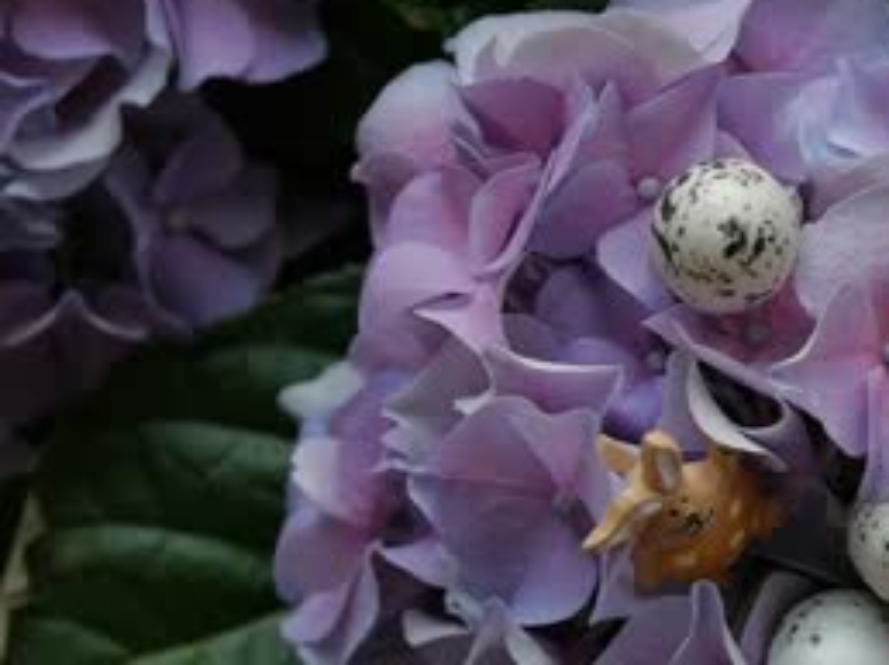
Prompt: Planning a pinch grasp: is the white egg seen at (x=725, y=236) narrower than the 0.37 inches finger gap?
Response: No

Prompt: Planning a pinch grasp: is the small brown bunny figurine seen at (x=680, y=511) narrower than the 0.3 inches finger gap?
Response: No

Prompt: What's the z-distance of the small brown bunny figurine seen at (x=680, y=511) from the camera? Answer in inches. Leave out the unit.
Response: 23.2

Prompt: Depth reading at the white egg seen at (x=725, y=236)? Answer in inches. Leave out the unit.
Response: 23.3

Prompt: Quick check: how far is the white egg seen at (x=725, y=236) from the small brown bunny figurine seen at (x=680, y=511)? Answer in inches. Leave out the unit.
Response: 1.6

